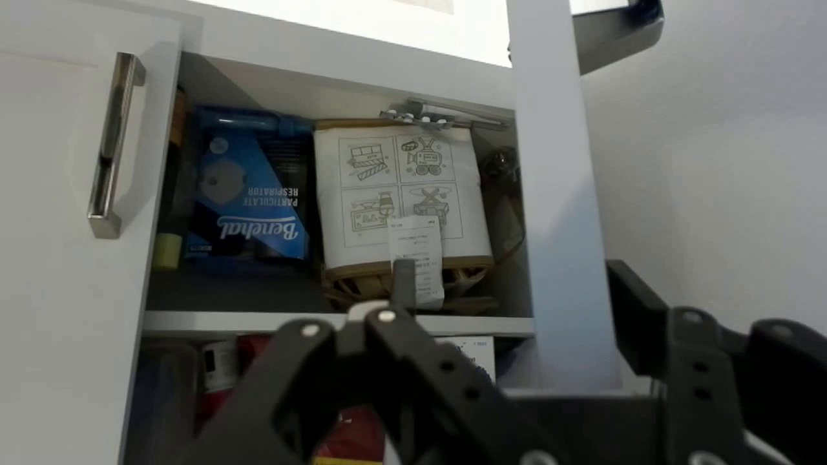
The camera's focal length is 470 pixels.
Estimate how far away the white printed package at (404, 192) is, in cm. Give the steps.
Actual size ≈ 18.1 cm
Edge pixels: (318, 200), (479, 186)
Size in pixels = sqrt((479 - 318)^2 + (200 - 186)^2) = 162 px
Distance from the camera = focal length * actual size / size in pixels = 470 * 18.1 / 162 = 52.5 cm
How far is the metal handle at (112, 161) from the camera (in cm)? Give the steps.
Actual size ≈ 14.8 cm
Edge pixels: (101, 237), (130, 54)
Size in pixels = sqrt((130 - 101)^2 + (237 - 54)^2) = 185 px
Distance from the camera = focal length * actual size / size in pixels = 470 * 14.8 / 185 = 37.6 cm
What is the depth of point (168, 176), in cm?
48.4
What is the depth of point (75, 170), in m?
0.36
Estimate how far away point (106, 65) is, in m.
0.39
